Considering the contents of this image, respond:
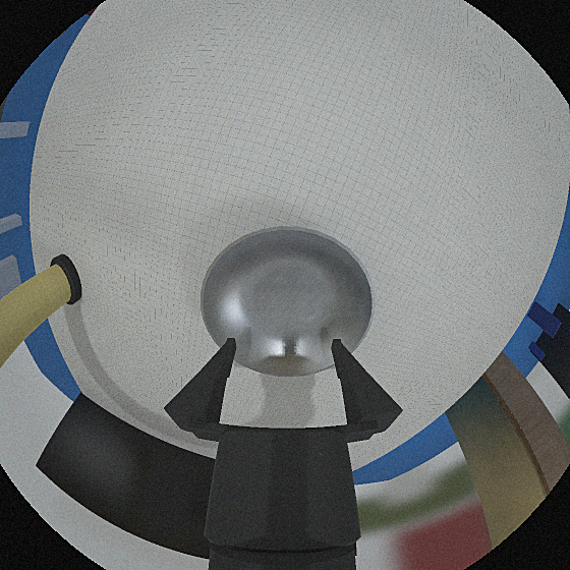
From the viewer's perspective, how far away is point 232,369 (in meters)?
0.28

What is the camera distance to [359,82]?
0.410 feet

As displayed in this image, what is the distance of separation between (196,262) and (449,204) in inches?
11.33

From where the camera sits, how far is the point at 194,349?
0.874ft

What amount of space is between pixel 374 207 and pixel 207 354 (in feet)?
0.90

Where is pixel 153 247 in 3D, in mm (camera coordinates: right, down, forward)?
(-151, -42, 204)

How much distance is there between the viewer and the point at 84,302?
24.6 cm

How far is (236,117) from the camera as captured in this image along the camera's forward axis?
14.7 cm

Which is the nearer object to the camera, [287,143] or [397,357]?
[287,143]

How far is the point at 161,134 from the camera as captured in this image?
0.494 feet

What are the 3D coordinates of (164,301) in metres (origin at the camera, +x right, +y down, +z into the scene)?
(-0.153, 0.021, 0.234)

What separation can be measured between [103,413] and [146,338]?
0.58 meters

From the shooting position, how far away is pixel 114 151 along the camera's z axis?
0.15 m

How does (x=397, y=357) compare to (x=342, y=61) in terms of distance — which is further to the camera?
(x=397, y=357)

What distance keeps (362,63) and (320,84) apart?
5.8cm

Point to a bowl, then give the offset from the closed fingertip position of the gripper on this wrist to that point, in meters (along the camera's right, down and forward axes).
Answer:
[287, 299], offset (0.004, -0.030, 0.066)

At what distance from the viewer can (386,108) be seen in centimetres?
13.5

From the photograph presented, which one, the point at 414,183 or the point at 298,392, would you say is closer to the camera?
the point at 414,183
